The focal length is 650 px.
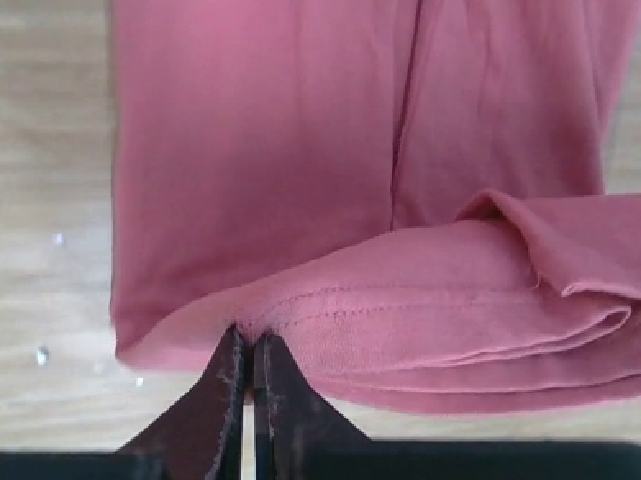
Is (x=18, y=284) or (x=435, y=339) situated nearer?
(x=435, y=339)

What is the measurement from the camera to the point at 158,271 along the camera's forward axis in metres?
0.268

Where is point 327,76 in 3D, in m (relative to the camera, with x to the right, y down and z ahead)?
(0.002, -0.068, 0.272)

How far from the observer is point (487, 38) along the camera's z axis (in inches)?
11.55

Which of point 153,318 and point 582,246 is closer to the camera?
point 582,246

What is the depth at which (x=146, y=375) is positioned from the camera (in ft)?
0.946

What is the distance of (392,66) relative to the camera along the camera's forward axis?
281 mm

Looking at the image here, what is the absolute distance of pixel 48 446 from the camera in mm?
282

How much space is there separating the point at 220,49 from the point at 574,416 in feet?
0.974

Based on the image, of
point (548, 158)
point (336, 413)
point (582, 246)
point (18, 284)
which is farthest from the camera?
point (548, 158)

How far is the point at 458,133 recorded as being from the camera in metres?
0.300

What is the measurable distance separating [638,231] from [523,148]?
4.00 inches

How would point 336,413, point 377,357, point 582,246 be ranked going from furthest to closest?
point 582,246 > point 377,357 > point 336,413

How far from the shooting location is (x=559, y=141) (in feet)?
1.041

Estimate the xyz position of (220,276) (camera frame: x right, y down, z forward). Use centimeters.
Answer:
(-4.3, 1.6, 27.6)

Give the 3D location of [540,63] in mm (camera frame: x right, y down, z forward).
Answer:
(99, -80, 302)

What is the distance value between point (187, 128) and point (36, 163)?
0.061 m

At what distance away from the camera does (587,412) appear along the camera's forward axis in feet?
1.295

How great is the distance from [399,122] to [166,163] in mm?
105

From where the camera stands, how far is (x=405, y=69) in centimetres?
28.7

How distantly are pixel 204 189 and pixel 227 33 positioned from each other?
63 millimetres

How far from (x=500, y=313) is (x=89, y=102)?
0.170m
